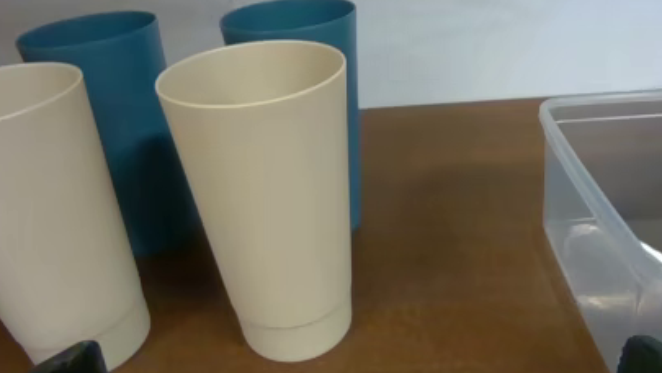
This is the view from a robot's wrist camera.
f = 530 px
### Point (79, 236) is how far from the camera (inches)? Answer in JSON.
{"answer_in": 10.9}

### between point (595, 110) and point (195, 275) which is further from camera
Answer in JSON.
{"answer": "point (195, 275)"}

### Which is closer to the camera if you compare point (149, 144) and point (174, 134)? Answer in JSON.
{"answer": "point (174, 134)"}

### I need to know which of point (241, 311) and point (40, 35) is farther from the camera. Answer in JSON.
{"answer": "point (40, 35)"}

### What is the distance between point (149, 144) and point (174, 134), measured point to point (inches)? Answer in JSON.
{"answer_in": 5.6}

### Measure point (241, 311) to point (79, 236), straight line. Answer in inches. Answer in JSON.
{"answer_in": 3.7}

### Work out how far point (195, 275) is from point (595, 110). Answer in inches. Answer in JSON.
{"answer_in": 11.9}

